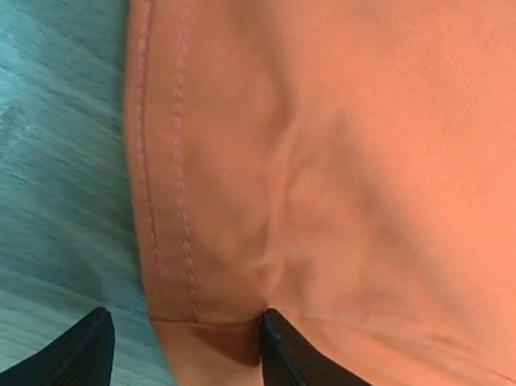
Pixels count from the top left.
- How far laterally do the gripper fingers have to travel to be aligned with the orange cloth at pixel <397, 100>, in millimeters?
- right: 51 mm
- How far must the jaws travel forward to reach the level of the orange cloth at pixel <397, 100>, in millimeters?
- 32 mm
